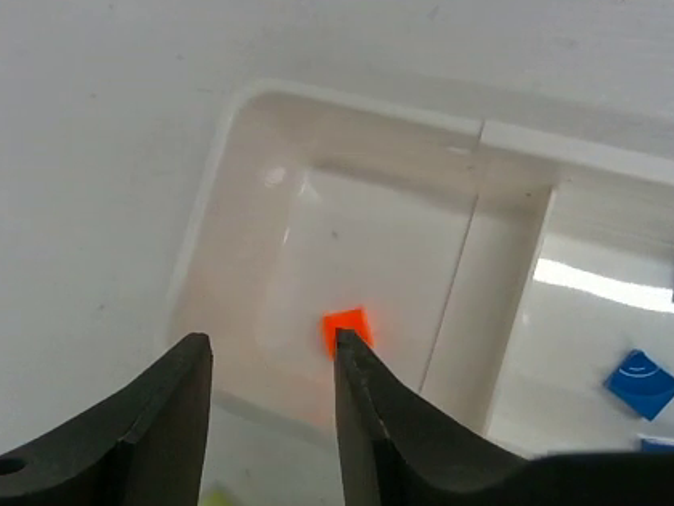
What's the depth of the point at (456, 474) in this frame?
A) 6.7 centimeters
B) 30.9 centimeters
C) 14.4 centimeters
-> A)
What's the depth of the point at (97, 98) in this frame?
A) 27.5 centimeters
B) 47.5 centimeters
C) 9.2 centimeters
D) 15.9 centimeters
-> A)
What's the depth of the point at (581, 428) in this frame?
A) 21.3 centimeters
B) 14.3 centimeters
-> A)
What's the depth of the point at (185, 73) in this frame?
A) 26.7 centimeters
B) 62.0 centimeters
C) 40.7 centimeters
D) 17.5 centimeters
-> A)
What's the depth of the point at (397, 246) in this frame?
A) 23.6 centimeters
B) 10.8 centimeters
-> A)
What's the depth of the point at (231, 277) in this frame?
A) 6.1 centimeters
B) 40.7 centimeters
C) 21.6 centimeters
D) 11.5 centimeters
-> C)
